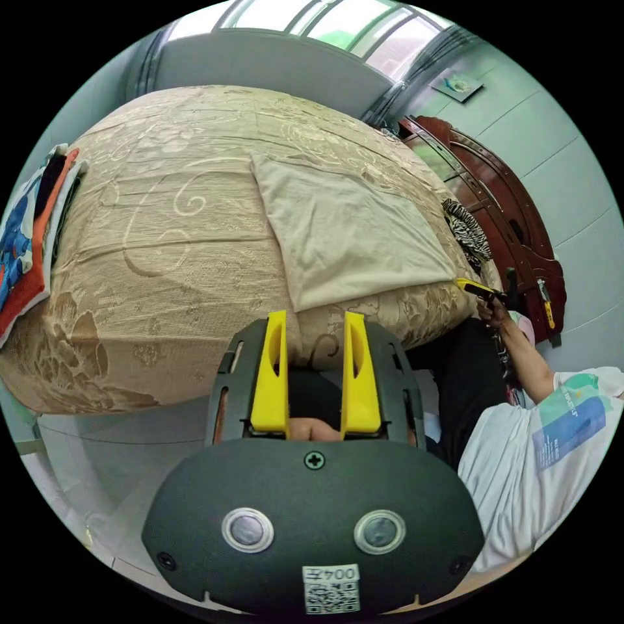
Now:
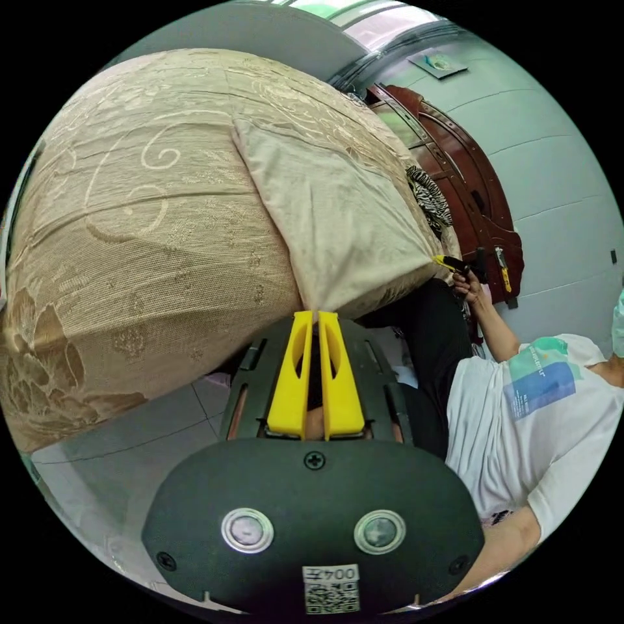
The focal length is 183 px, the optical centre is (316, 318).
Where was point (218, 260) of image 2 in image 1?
[223, 300]
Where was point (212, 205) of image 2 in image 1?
[226, 250]
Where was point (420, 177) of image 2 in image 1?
[456, 209]
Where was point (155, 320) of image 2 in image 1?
[167, 341]
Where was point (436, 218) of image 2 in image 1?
[475, 252]
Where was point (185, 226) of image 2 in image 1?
[201, 269]
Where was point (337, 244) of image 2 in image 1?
[345, 286]
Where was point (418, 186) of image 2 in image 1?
[455, 220]
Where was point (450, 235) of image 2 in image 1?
[491, 270]
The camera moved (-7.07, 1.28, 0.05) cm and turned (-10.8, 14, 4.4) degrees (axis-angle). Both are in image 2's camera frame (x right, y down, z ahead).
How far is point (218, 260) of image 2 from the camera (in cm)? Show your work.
In image 1: (223, 300)
Lens distortion: too large to triangulate
Depth by eye ≈ 19.0 cm
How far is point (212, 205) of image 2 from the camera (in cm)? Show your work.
In image 1: (226, 250)
Lens distortion: too large to triangulate
Depth by eye ≈ 19.6 cm
